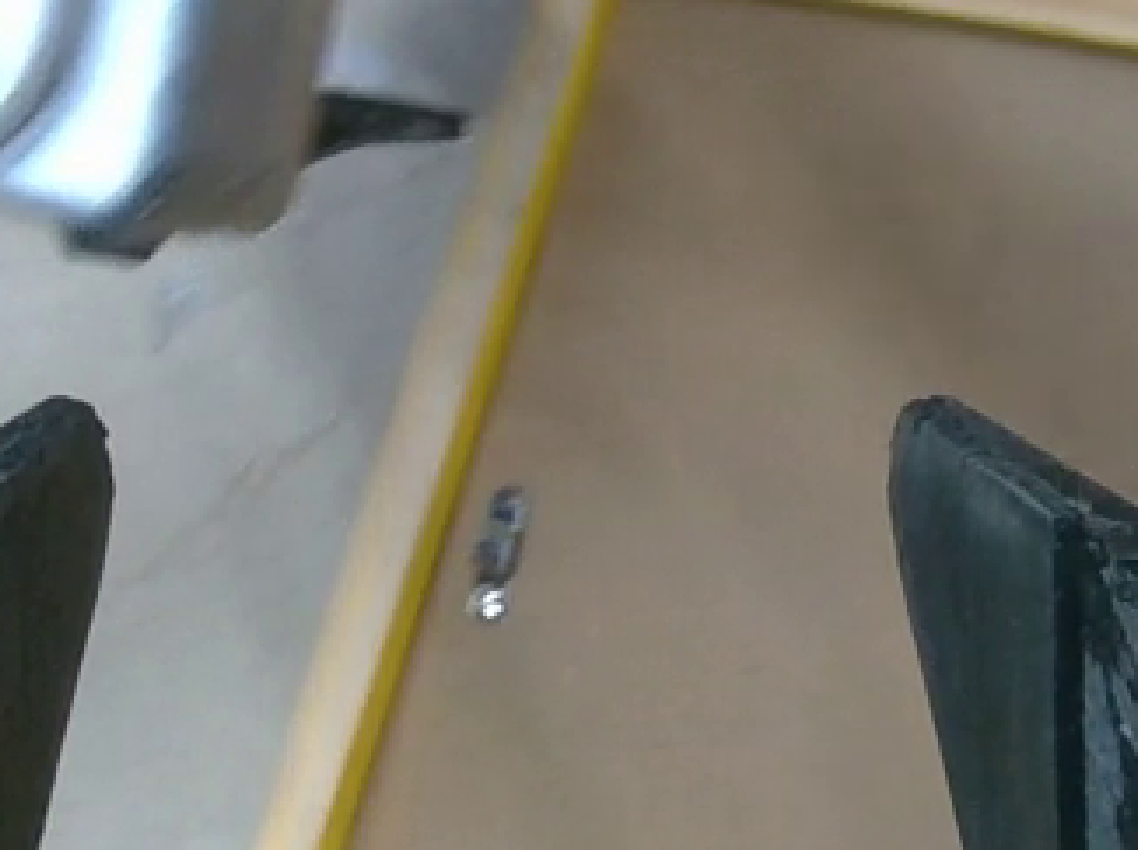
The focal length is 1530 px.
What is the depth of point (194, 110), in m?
0.12
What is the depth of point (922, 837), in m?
0.21
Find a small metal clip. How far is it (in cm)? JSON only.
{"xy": [502, 540], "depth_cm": 26.4}
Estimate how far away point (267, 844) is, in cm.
28.0
